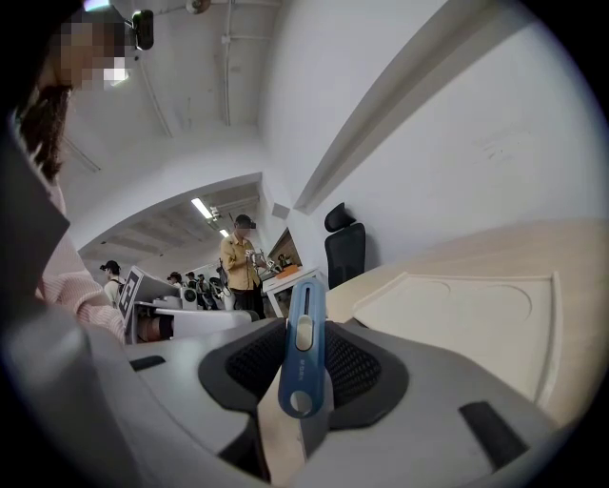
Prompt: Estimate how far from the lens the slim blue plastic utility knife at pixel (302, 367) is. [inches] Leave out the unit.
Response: 3.4

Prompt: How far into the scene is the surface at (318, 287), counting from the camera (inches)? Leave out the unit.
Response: 4.8

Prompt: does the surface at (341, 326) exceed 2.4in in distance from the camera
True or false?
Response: True.

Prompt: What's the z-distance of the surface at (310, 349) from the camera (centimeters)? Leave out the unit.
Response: 9.4

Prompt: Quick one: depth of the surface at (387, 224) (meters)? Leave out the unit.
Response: 0.817

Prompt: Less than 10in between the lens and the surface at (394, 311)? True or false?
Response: True.

